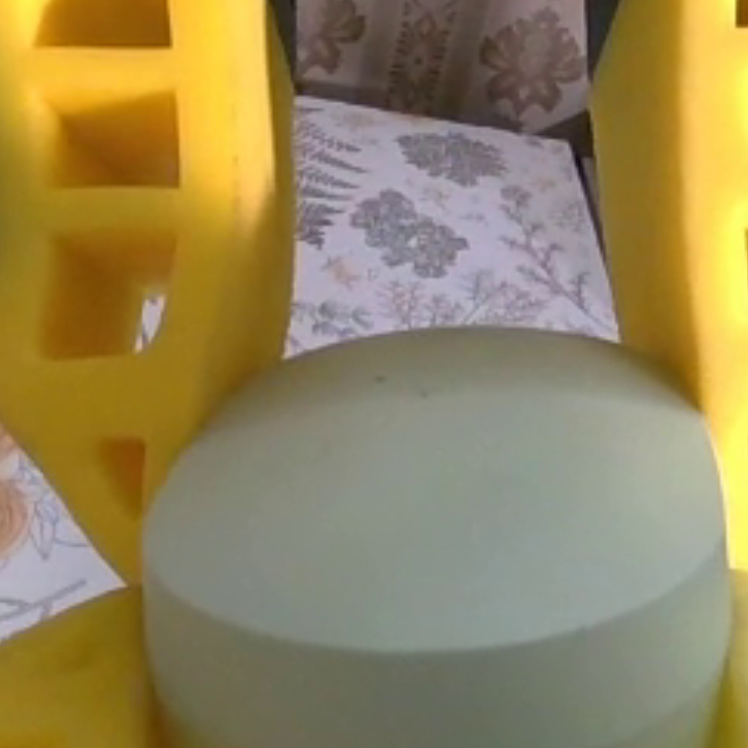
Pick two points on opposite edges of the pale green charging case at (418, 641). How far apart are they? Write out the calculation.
Actual size ≈ 3.6 cm
Opposite edges: (146, 641), (731, 641)
Apparent size = 731 - 146 = 585 px
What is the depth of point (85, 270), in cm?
9.6
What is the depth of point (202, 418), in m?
0.094
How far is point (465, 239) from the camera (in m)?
0.605
